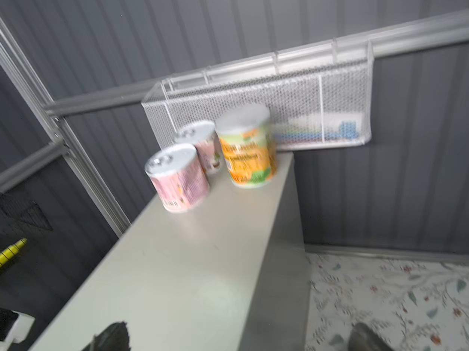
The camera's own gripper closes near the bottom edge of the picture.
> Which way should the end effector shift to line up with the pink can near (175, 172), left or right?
For the pink can near (175, 172), it's left.
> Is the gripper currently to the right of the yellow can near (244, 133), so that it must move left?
No.
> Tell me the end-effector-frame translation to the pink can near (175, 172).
The gripper should go 7.8 cm to the left, 3.6 cm down and 24.2 cm forward.
